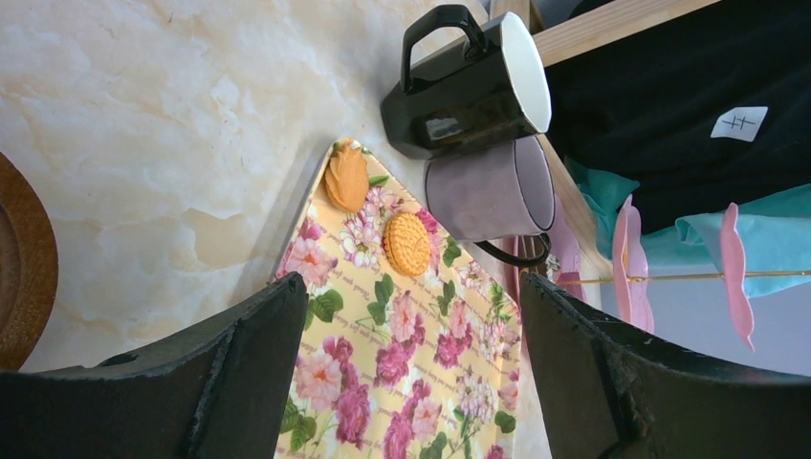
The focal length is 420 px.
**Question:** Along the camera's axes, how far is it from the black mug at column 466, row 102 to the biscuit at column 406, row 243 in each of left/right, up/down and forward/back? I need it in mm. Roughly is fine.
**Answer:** left: 40 mm / down: 95 mm / forward: 29 mm

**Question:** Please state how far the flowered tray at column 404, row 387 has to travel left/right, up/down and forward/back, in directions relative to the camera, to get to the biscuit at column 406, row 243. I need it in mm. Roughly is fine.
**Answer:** right: 2 mm / up: 100 mm / forward: 16 mm

